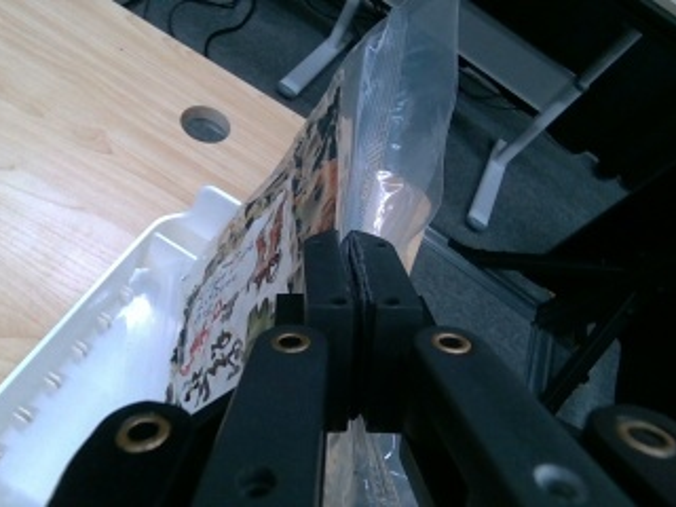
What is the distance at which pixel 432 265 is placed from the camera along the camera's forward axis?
4.176ft

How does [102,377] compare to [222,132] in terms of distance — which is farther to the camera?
[222,132]

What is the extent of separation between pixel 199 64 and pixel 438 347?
494 millimetres

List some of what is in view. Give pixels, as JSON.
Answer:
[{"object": "bag", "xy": [279, 263]}]

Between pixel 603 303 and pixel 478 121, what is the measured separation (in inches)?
33.11

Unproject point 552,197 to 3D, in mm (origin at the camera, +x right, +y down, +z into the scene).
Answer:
(751, -197, 1674)

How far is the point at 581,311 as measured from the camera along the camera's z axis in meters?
1.224

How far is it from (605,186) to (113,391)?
6.512 feet

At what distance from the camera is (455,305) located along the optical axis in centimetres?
124.0

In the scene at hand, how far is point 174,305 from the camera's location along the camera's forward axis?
1.117 feet

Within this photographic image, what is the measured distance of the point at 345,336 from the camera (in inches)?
3.18

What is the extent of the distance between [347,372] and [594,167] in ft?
6.868

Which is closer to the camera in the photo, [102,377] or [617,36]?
[102,377]

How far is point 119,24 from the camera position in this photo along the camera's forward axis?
46.7cm

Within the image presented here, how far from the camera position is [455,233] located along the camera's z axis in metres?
1.392

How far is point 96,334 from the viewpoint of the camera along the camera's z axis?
30.5 centimetres

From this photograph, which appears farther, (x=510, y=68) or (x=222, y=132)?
(x=510, y=68)

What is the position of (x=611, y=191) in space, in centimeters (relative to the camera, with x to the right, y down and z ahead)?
(105.6, -24.2, 185.5)
